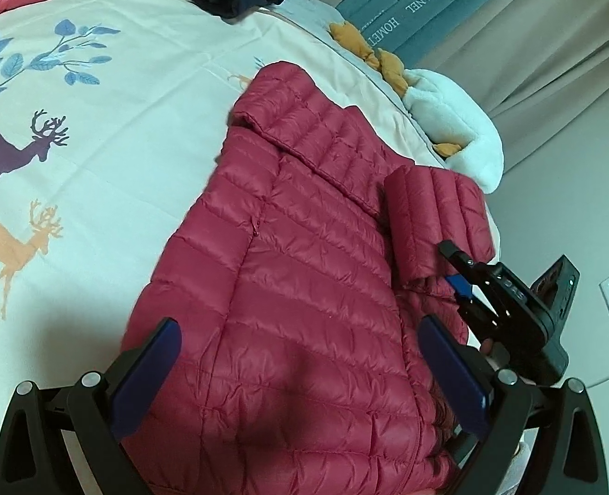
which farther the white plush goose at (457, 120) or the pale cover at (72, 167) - The white plush goose.
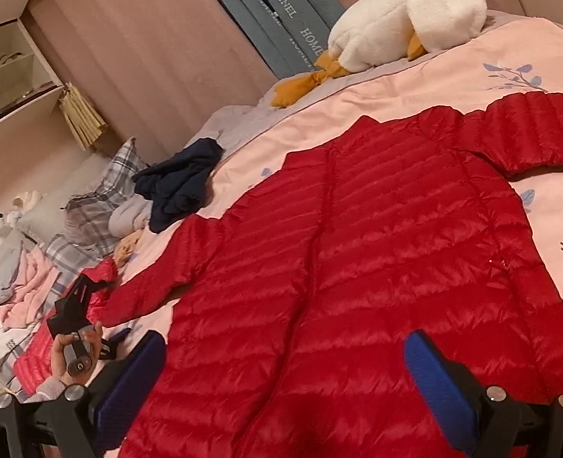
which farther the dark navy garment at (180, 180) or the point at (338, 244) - The dark navy garment at (180, 180).
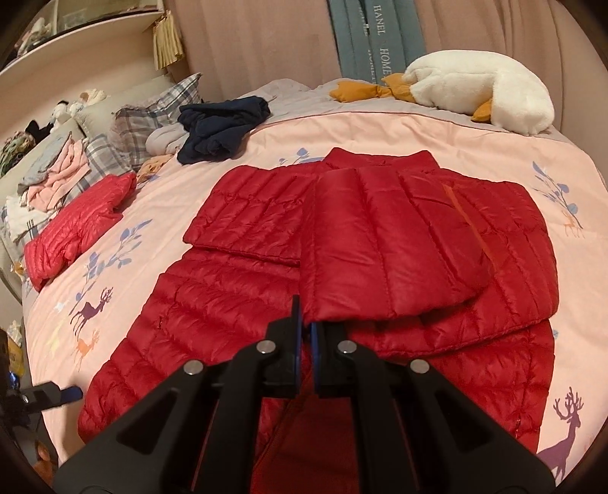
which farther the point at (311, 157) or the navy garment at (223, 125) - The navy garment at (223, 125).
